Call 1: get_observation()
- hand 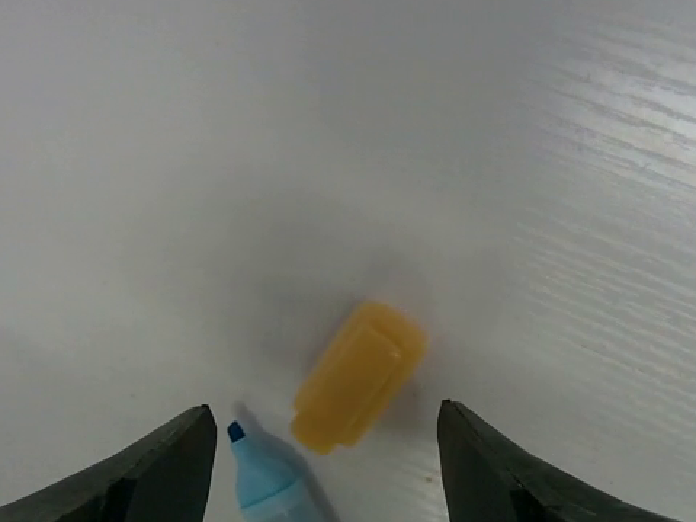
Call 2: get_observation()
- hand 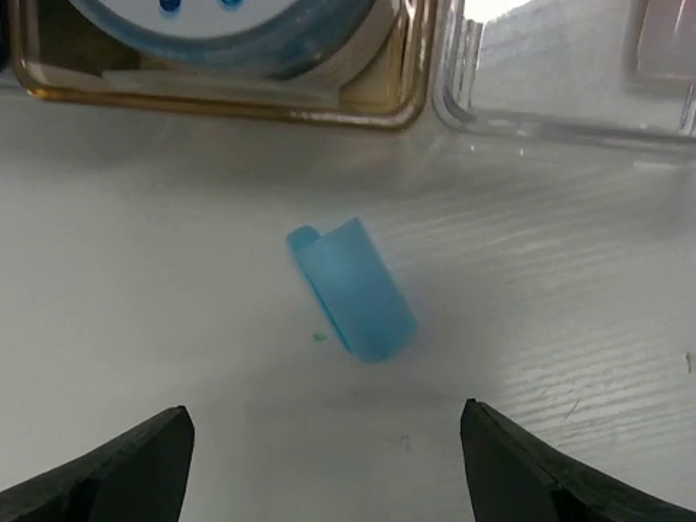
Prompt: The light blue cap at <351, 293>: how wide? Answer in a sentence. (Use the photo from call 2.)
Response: The light blue cap at <351, 293> measures 0.022 m across.

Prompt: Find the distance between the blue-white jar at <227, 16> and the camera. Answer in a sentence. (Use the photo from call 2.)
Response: Along the camera's viewing axis, the blue-white jar at <227, 16> is 0.093 m out.

